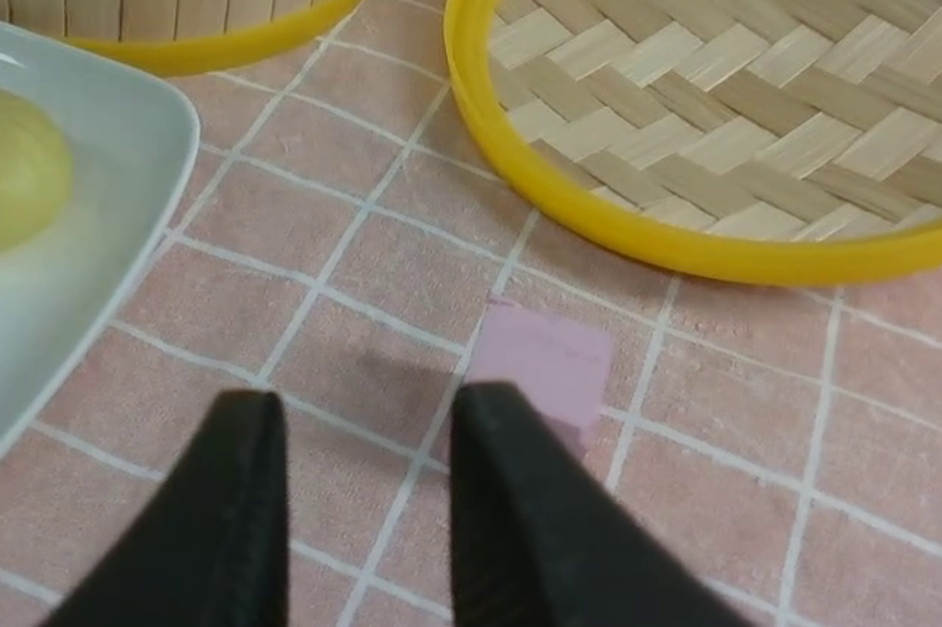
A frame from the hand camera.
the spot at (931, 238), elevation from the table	4 centimetres
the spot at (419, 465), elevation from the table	0 centimetres
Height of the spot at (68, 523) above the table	0 centimetres
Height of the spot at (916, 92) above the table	4 centimetres
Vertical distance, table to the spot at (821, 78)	3 centimetres
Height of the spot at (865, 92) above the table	3 centimetres
